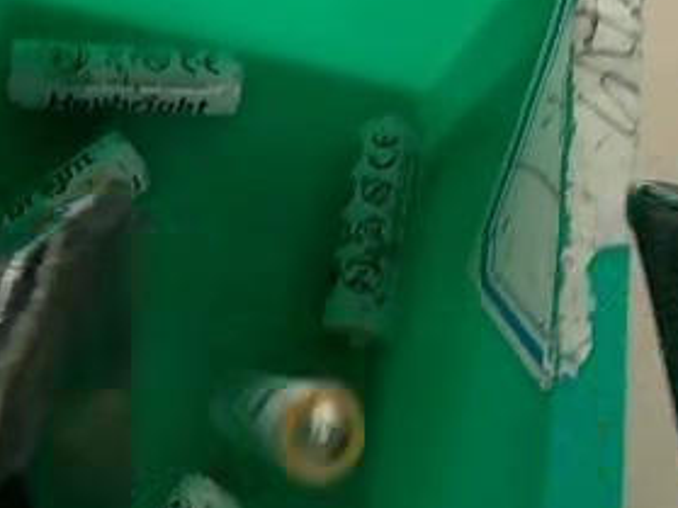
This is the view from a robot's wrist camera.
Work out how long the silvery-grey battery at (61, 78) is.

Roughly 4.6 cm at its longest.

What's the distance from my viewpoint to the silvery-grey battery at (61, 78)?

Close to 19.0 cm.

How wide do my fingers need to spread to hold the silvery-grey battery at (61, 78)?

About 1.3 cm, judging by the image.

